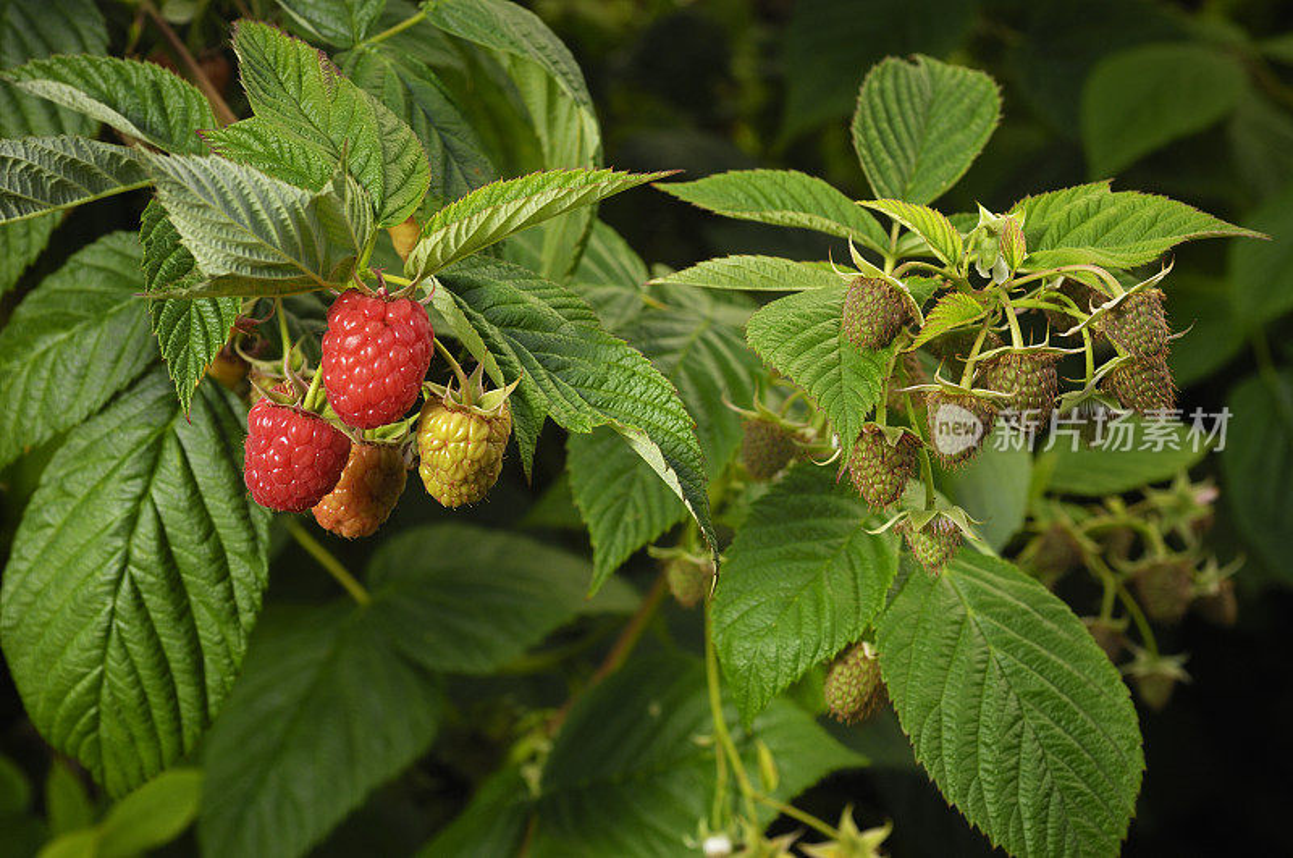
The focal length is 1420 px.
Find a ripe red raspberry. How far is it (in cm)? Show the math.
Pixel: (375, 357)
Edge pixels: (364, 427), (385, 298)
Apparent size = √((385 − 364)² + (427 − 298)²) = 131 px
Real size ≈ 2.0 cm
Depth = focal length × real size / apparent size = 1420 × 2.0 / 131 = 21.7 cm
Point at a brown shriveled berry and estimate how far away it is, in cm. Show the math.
Pixel: (364, 492)
Edge pixels: (333, 532), (396, 446)
Apparent size = √((396 − 333)² + (532 − 446)²) = 107 px
Real size ≈ 1.9 cm
Depth = focal length × real size / apparent size = 1420 × 1.9 / 107 = 25.2 cm
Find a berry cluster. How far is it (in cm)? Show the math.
Pixel: (366, 419)
Edge pixels: (249, 422), (508, 416)
Apparent size = √((508 − 249)² + (422 − 416)²) = 259 px
Real size ≈ 4.3 cm
Depth = focal length × real size / apparent size = 1420 × 4.3 / 259 = 23.6 cm
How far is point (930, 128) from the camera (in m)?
0.31
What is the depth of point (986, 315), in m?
0.25
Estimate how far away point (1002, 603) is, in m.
0.28
